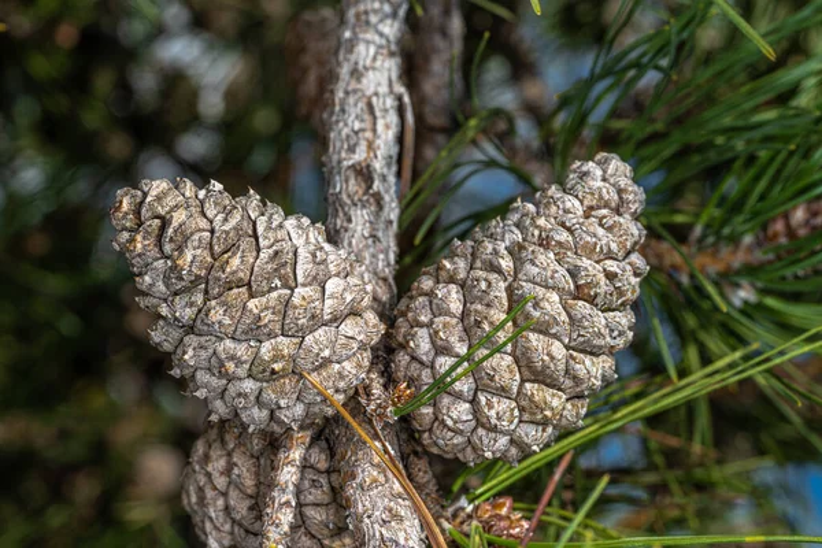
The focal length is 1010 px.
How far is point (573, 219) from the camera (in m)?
0.214
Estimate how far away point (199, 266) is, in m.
0.198
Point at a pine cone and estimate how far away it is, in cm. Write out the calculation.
Position in the image: (561, 307)
Edge pixels: (432, 450), (629, 167)
Span in the image = √((629 - 432)² + (450 - 167)²) = 345 px
True span ≈ 7.2 cm
Depth = focal length · true span / span in the image = 1010 · 7.2 / 345 = 21.1 cm
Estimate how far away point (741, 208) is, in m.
0.274
